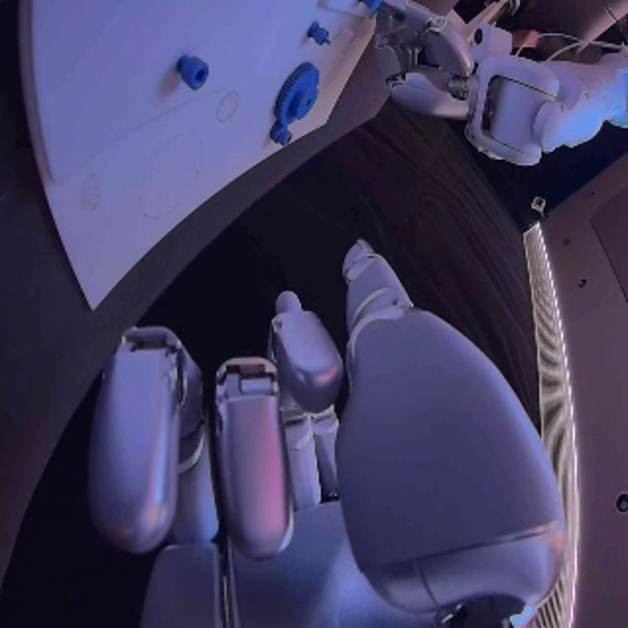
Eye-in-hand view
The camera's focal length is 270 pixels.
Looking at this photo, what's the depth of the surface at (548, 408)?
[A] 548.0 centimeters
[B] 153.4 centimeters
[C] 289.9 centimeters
[B] 153.4 centimeters
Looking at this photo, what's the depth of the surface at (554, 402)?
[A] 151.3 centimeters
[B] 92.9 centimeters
[A] 151.3 centimeters
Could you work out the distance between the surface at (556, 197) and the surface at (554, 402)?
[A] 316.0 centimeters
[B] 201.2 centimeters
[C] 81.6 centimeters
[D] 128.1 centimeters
[B] 201.2 centimeters
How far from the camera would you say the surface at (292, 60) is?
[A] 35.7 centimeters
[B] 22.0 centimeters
[B] 22.0 centimeters
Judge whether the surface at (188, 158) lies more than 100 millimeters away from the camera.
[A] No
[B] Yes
[B] Yes
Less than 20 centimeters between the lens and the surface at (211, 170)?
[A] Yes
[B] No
[B] No
